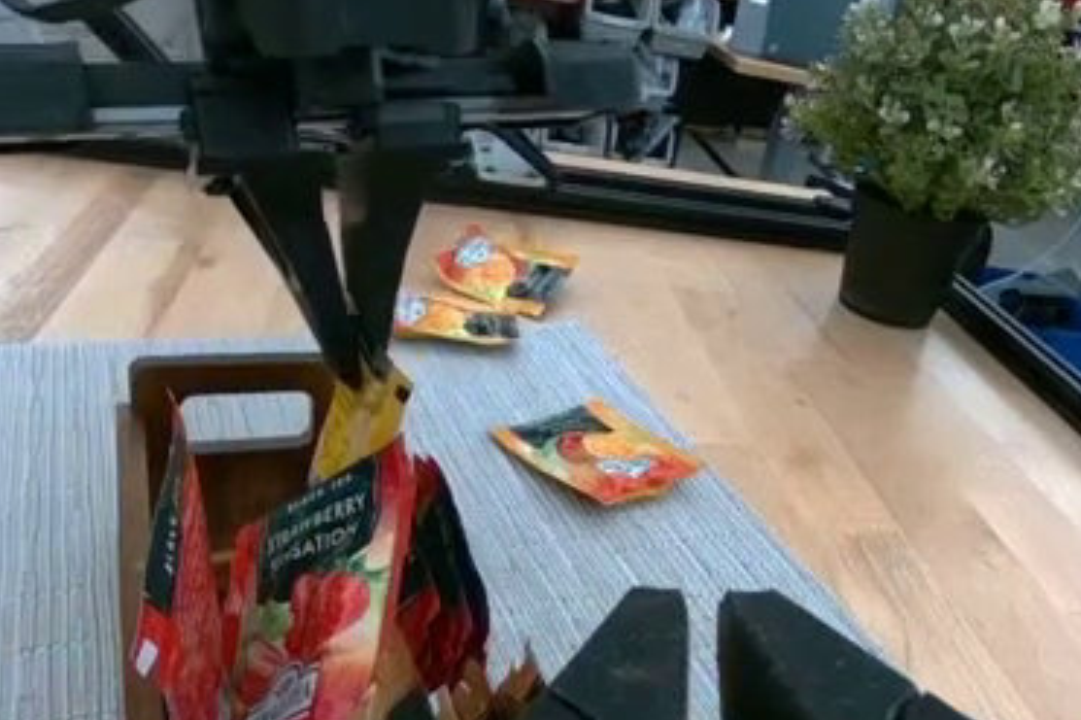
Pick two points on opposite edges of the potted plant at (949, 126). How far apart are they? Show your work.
Physical size ≈ 15.8 cm
Edge pixels: (857, 3), (1019, 220)
Apparent size = √((1019 − 857)² + (220 − 3)²) = 271 px
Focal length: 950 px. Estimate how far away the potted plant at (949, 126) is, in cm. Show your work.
Distance = focal length × physical size / apparent size = 950 × 15.8 / 271 = 55.4 cm
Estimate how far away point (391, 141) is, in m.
0.25
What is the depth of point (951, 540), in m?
0.41
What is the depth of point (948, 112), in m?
0.51
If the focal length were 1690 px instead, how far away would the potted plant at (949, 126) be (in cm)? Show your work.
Distance = focal length × physical size / apparent size = 1690 × 15.8 / 271 = 98.5 cm
